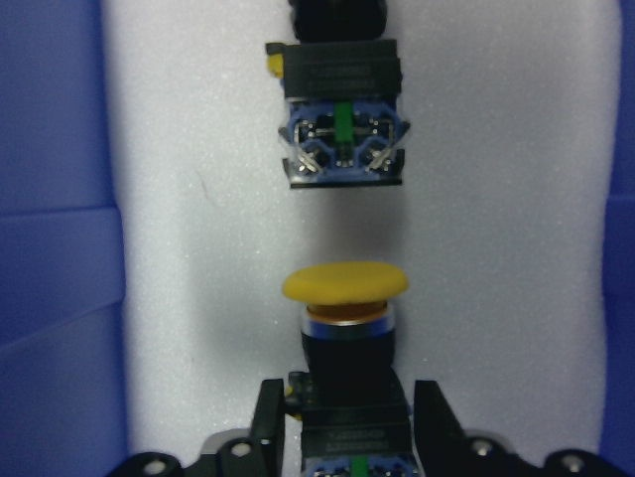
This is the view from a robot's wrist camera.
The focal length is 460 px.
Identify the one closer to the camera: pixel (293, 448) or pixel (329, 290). Pixel (329, 290)
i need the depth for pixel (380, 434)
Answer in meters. 0.14 metres
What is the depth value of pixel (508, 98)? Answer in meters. 0.16 metres
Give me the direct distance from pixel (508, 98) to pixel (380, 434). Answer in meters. 0.12 metres
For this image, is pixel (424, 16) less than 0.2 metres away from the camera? Yes
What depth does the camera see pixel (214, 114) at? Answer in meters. 0.16 metres
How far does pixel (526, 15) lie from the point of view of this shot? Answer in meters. 0.15 metres
